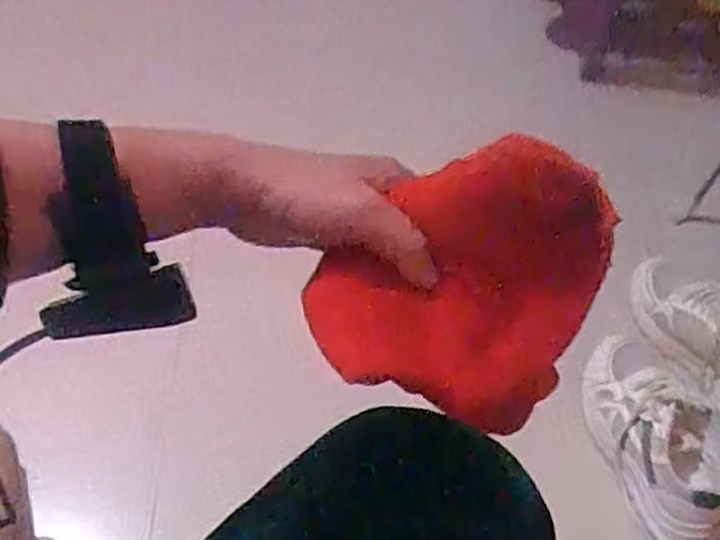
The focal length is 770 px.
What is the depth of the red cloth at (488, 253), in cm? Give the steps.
Edge pixels: (526, 135), (409, 393)
Physical size ≈ 15.3 cm
Size in pixels = √((526 - 409)² + (393 - 135)²) = 283 px
Distance = focal length × physical size / size in pixels = 770 × 15.3 / 283 = 41.6 cm
